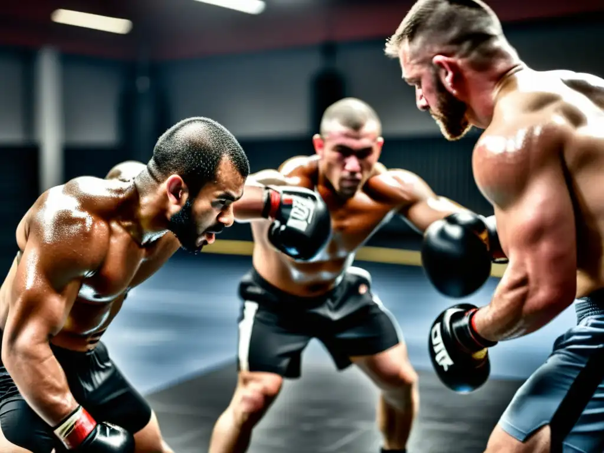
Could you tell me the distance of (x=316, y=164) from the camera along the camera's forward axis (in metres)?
3.44

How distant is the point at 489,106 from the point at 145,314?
5.27m

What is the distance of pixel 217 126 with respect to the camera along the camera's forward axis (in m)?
2.12

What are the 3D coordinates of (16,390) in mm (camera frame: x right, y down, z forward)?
(-898, 515, 2211)

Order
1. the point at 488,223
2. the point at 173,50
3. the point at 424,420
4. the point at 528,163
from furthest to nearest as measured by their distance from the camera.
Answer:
the point at 173,50
the point at 424,420
the point at 488,223
the point at 528,163

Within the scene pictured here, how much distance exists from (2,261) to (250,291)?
6.20 meters

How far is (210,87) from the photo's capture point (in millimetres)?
12383

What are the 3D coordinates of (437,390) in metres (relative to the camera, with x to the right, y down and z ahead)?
(0.87, 1.04, 4.47)

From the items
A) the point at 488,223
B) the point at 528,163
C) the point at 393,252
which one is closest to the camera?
the point at 528,163

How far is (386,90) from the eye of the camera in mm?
10703

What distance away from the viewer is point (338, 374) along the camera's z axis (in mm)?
4848

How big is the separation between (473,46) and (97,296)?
131cm

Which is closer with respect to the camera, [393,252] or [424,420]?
[424,420]

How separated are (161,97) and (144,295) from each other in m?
6.05

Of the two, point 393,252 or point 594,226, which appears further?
point 393,252

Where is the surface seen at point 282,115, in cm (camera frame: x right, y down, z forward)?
(-32, -186, 1172)

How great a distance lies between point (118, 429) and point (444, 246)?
1098 millimetres

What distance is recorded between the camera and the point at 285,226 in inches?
109

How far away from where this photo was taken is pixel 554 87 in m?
1.80

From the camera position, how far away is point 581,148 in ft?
5.55

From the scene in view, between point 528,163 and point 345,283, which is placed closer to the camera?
point 528,163

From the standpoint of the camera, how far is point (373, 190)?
340 centimetres

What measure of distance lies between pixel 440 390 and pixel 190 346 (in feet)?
6.60
